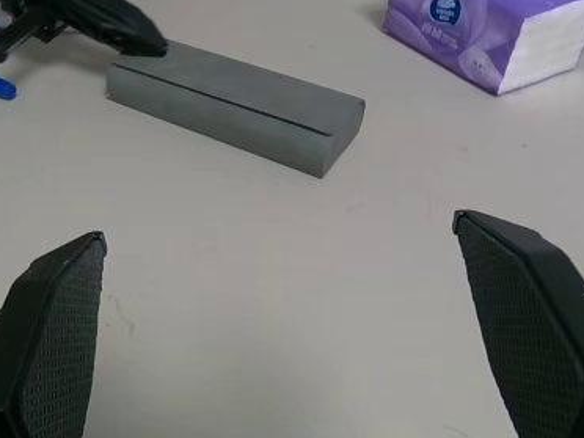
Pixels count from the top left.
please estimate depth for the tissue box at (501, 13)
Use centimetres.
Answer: 41.9
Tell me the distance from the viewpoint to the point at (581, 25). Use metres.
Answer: 0.455
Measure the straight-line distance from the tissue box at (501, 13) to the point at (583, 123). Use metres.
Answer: 0.093
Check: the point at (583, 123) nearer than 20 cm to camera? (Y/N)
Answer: N
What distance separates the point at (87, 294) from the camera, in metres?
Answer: 0.111
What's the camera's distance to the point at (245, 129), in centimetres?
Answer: 35.9
